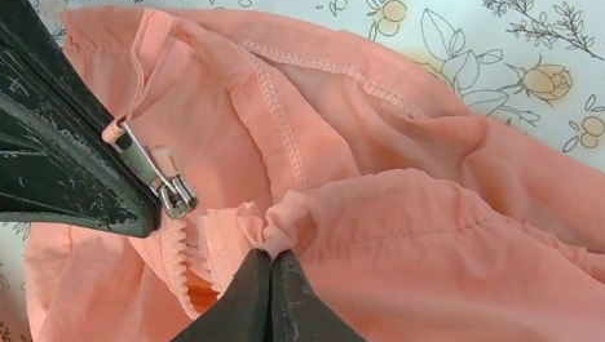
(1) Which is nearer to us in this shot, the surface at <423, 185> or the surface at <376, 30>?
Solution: surface at <423, 185>
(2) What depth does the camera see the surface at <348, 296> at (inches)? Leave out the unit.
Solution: 6.2
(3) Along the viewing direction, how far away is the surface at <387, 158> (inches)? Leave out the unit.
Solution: 9.3
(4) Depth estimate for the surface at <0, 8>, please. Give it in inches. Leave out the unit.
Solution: 5.9
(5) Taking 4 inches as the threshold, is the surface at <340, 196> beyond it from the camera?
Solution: Yes
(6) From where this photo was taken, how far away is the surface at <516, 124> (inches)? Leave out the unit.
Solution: 9.4
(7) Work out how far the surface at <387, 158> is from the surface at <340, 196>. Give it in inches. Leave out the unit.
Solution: 3.4
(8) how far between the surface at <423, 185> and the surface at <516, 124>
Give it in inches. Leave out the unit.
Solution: 3.5
